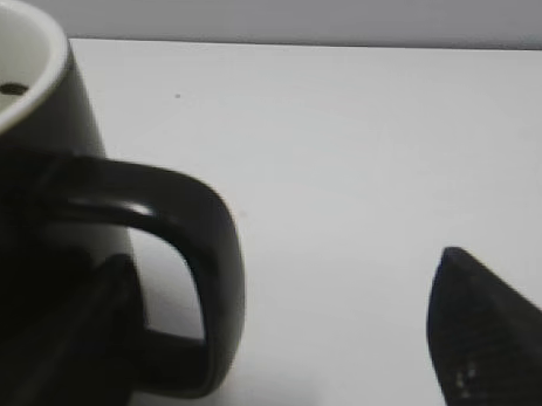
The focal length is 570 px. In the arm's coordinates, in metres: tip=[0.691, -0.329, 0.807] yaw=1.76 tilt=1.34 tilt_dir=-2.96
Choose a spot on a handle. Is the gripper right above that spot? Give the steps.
Handle: pixel (200, 273)
Going straight down, the gripper lands at: (288, 396)
Gap right in the picture ≈ -0.015 m
Gap up in the picture ≈ -0.015 m, ignoring height (the point only appears above the landing spot because of the viewpoint)
Picture right, in the arm's axes = (cos(yaw), sin(yaw)) = (cos(1.76), sin(1.76)) = (-0.188, 0.982)
Picture up, in the arm's axes = (-sin(yaw), cos(yaw)) = (-0.982, -0.188)
Move = gap right * picture right + gap up * picture up = -0.015 * (-0.188, 0.982) + (-0.015) * (-0.982, -0.188) = (0.018, -0.012) m
New position = tip + move = (0.691, -0.329) + (0.018, -0.012) = (0.709, -0.341) m
Length of the move = sqrt(0.018^2 + (-0.012)^2) = 0.022 m
Lined up (within 0.02 m)? 0.022 >= 0.02, so no
